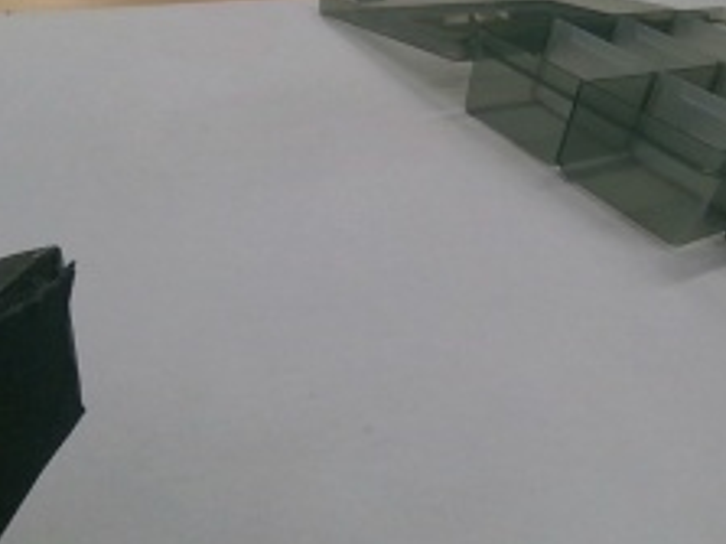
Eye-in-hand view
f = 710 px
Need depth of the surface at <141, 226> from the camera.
23.4 cm.
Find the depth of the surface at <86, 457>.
16.1 cm.
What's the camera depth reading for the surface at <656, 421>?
19.6 cm.
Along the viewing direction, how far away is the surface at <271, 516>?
15.6 cm.
